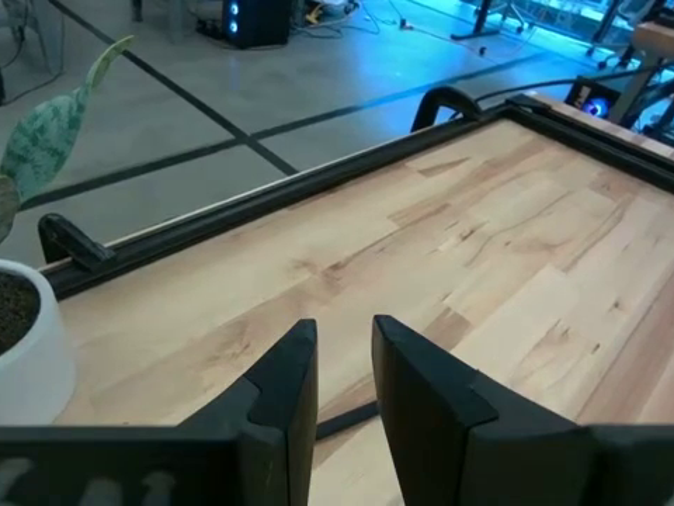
For the point at (622, 30) and the point at (121, 374), whose distance to the camera is larger? The point at (622, 30)
From where the camera stands, is the point at (136, 384) or the point at (55, 333) closer? The point at (55, 333)
Estimate how far from the lens the point at (443, 41) is. I need it in metres. 4.284 meters
What's the camera depth reading for the point at (339, 387), in metres? 0.337 meters
